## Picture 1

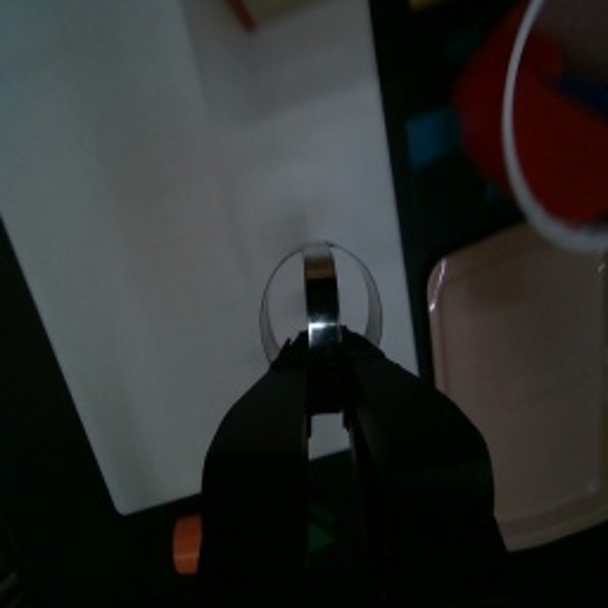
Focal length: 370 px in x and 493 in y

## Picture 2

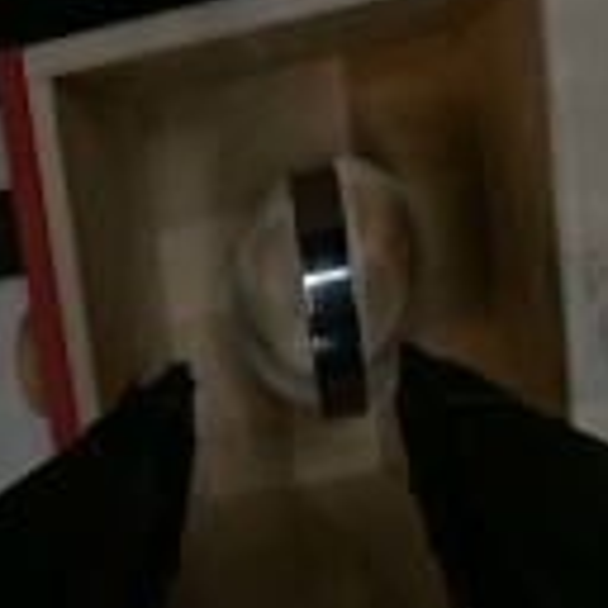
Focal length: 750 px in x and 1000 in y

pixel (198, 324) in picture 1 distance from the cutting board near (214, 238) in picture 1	1.6 inches
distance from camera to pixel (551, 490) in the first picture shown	10.2 inches
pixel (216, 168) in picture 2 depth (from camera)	9.0 inches
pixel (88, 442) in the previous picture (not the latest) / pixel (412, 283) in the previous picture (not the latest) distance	8.7 inches
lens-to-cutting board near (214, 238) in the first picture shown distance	8.5 inches
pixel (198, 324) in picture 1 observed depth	9.0 inches
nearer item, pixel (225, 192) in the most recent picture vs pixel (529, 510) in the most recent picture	pixel (529, 510) in the most recent picture
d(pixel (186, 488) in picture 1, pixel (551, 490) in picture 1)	10.0 inches
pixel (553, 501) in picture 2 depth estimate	3.6 inches
